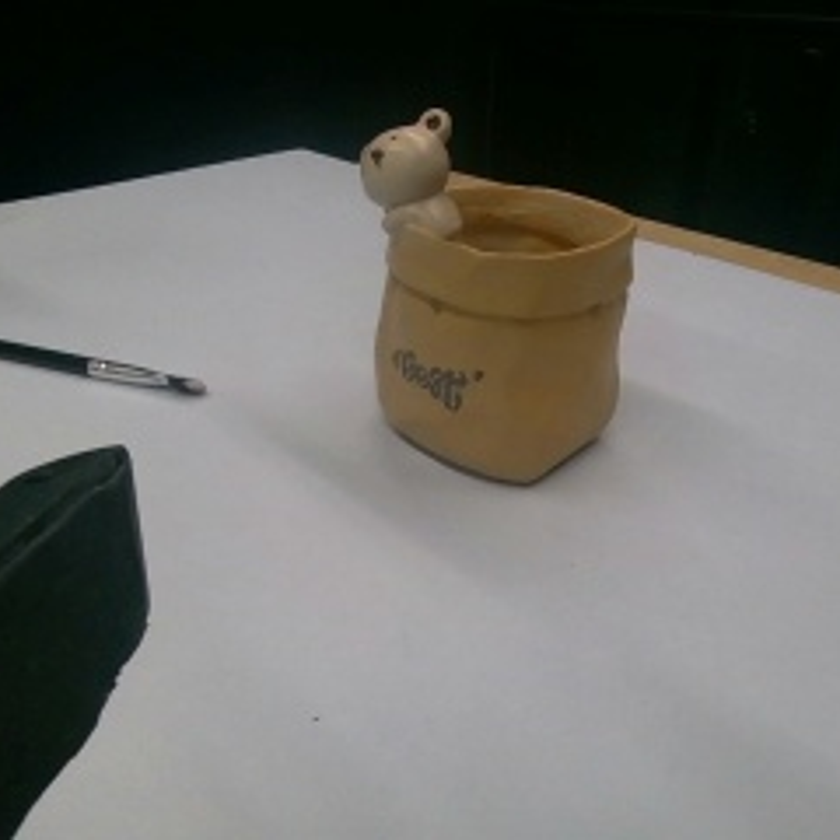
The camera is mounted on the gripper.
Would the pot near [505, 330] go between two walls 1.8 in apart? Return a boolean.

False

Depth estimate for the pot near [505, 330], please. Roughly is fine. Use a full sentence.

Seen from the camera, the pot near [505, 330] lies at a depth of 9 in.

